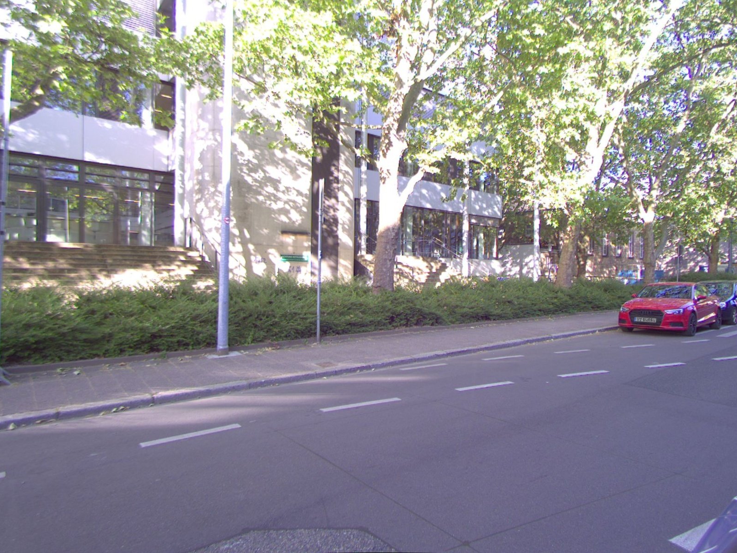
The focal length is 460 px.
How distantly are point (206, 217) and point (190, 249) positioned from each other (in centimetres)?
125

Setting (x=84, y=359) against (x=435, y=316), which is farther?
(x=435, y=316)

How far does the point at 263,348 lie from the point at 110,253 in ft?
28.0

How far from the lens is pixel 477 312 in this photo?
12.8 m

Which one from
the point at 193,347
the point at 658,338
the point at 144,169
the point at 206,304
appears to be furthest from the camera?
the point at 144,169

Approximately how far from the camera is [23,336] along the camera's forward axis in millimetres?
6569

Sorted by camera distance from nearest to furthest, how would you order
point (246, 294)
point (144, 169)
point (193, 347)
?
point (193, 347) → point (246, 294) → point (144, 169)

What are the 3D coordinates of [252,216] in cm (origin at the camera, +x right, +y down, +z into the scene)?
(-429, -213, 1707)

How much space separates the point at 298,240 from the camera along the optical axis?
719 inches

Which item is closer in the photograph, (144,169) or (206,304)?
(206,304)

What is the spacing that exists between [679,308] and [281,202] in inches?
531

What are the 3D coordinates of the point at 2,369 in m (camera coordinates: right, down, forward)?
(-4.88, 1.20, 6.26)

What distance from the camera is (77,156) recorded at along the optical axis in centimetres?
1777

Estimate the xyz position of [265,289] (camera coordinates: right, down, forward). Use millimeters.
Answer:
(-2140, 263, 9551)

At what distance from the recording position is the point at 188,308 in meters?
8.35

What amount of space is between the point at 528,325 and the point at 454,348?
4.48 metres

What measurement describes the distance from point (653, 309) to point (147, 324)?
1207 centimetres

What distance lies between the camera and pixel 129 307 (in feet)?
26.0

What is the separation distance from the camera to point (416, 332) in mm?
10857

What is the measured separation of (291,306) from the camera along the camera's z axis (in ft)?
31.7

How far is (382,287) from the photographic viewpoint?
451 inches

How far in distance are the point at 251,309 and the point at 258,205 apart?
8731 millimetres

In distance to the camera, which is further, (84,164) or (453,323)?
(84,164)
